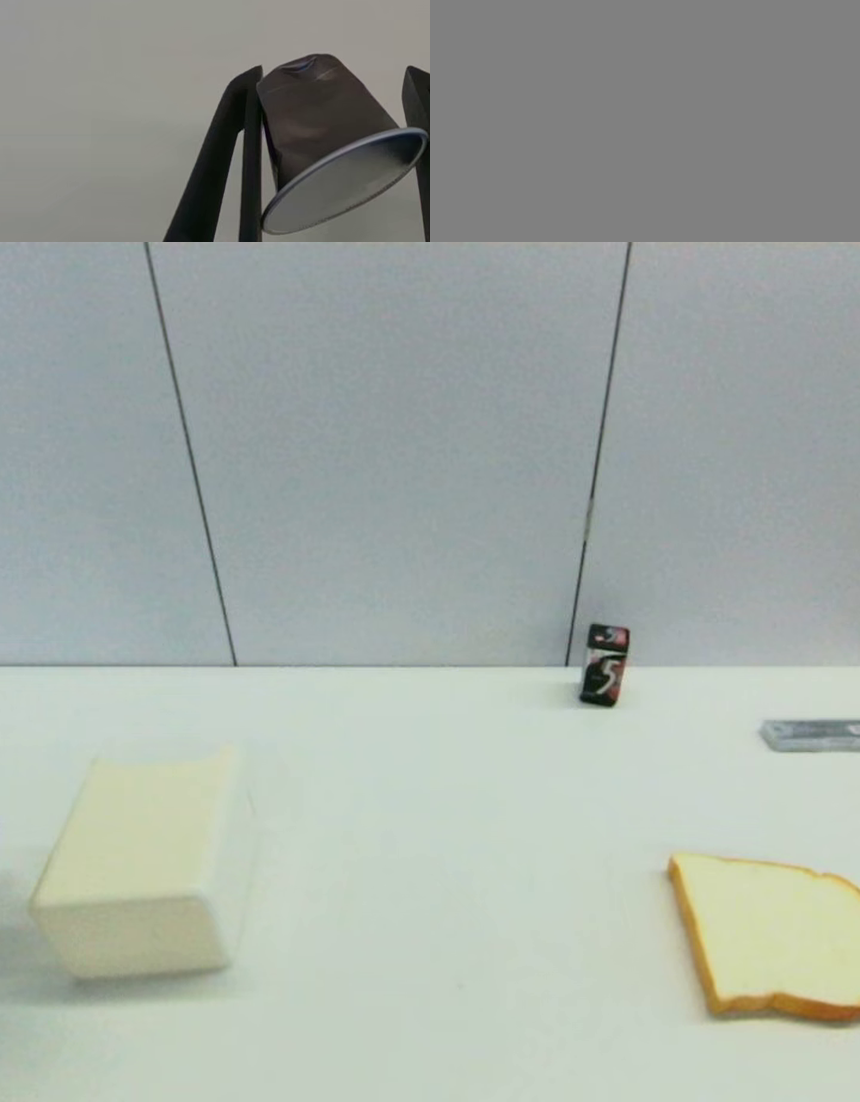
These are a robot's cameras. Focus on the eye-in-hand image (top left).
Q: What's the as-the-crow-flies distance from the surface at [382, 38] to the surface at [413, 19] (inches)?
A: 0.5 in
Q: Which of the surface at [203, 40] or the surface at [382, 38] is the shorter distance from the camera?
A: the surface at [382, 38]
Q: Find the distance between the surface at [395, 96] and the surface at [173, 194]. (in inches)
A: 3.5 in
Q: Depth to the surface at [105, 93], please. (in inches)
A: 8.6 in
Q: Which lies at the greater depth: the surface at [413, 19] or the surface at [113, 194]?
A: the surface at [113, 194]
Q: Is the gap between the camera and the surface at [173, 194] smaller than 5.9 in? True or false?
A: false
